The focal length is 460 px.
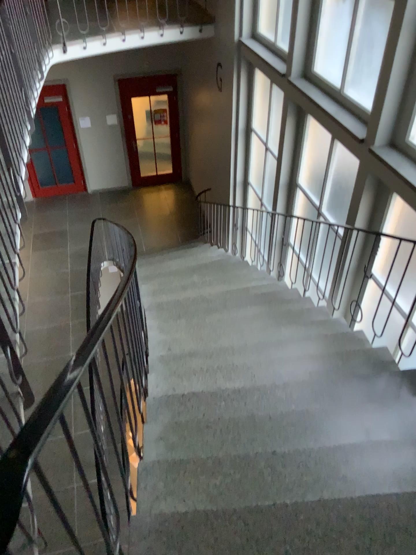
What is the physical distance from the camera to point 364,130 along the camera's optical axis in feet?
12.0

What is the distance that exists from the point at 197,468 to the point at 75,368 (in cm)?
109

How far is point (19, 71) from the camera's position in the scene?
10.3 ft

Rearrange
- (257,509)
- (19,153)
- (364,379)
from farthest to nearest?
(19,153) → (364,379) → (257,509)

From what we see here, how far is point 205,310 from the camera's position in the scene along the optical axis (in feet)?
14.3

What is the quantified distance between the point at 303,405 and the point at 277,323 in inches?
55.8

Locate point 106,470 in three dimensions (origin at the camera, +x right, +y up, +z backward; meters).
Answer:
(-0.30, -0.59, -1.36)

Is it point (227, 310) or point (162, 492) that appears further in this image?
point (227, 310)

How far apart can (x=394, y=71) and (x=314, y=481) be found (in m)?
2.69

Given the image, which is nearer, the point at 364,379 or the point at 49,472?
the point at 49,472

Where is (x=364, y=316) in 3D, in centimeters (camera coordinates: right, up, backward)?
(127, -36, -372)

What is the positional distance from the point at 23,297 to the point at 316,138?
3334 millimetres

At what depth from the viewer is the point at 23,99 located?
312cm

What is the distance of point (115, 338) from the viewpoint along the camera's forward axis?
163cm

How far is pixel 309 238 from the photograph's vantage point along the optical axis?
4.41 meters

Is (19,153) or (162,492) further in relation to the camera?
(19,153)

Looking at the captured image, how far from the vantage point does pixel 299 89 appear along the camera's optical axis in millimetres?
4512

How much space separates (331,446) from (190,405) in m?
0.82

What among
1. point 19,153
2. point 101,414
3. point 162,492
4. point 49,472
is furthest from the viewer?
point 19,153

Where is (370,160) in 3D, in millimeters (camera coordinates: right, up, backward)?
(1243, 845, -3488)

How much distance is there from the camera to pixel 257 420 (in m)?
2.35

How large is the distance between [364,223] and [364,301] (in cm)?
64

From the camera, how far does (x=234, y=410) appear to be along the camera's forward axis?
248 cm
